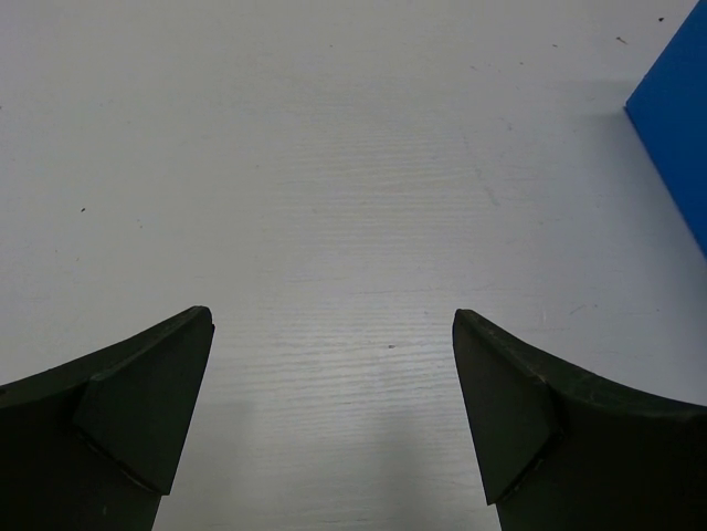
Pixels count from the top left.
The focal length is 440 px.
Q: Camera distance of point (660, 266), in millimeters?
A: Approx. 240 mm.
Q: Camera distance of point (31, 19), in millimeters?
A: Approx. 320 mm.
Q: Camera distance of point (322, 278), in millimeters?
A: Approx. 230 mm.
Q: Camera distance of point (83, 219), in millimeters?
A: Approx. 242 mm.
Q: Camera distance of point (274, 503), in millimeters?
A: Approx. 181 mm.
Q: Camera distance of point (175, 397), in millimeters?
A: Approx. 122 mm.
